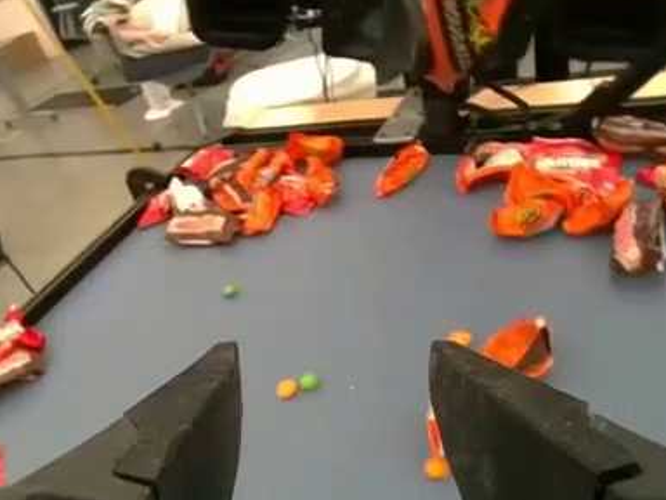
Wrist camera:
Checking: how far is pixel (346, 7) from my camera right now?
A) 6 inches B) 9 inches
B) 9 inches
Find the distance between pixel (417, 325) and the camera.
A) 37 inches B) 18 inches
B) 18 inches
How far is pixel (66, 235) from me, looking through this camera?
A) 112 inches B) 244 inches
A) 112 inches
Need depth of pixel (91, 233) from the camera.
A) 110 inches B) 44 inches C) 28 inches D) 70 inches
A) 110 inches
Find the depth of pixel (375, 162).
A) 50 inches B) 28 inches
B) 28 inches
